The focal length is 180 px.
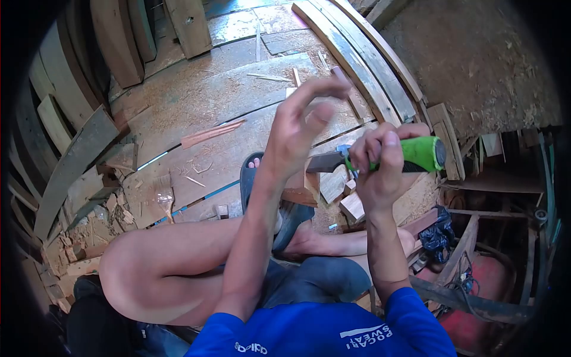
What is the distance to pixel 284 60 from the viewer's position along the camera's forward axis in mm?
584

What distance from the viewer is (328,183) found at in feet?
2.00

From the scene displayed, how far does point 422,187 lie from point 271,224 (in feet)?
2.69

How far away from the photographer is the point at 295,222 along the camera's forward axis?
492mm

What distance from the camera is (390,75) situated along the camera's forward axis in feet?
2.01

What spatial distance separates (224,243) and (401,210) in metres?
0.69

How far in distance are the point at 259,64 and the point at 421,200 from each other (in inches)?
36.19

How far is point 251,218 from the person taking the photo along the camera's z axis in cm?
23.0

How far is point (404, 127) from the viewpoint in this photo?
0.14m

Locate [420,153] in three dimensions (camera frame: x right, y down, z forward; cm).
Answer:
(10.9, -1.9, 12.3)

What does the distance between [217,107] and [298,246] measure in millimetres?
506

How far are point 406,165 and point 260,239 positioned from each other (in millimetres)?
206

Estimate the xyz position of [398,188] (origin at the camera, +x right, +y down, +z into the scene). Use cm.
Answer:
(10.6, 1.1, 15.7)

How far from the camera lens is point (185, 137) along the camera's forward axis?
49.7 cm

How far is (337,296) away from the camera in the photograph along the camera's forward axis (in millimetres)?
417

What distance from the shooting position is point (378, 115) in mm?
671

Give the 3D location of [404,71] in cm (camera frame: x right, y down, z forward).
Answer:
(52.6, -48.6, 61.5)
